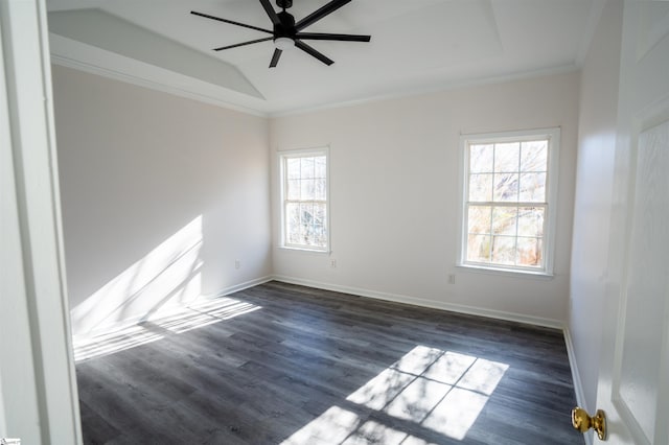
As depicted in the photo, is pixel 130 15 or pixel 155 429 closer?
pixel 155 429

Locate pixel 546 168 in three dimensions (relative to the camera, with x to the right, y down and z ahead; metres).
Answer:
(2.35, -0.60, 3.63)

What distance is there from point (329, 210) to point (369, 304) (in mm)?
1534

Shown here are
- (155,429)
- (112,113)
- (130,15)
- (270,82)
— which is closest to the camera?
(155,429)

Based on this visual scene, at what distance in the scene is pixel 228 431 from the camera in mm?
2062

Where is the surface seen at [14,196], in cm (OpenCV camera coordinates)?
(-42, -3, 43)

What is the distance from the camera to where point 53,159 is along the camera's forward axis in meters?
0.49

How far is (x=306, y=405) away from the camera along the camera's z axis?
2305mm

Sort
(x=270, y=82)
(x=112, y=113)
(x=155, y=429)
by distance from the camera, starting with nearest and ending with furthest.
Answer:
1. (x=155, y=429)
2. (x=112, y=113)
3. (x=270, y=82)

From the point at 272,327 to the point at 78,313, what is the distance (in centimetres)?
195

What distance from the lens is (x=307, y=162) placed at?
5.34 metres

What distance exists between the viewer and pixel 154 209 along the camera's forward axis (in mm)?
3930

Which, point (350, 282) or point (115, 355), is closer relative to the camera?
point (115, 355)

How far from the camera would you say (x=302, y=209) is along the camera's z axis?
5.48 m

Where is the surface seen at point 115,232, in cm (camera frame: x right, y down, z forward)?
(-240, 11, 358)

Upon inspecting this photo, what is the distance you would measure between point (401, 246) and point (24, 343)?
4224 millimetres

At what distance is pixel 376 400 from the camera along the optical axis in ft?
7.73

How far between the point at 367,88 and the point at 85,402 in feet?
13.8

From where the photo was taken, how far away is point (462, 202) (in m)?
4.01

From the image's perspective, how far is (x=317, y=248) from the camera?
5.32 metres

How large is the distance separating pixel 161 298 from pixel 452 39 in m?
4.35

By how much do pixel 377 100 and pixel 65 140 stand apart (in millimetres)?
3560

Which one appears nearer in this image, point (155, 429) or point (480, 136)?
point (155, 429)
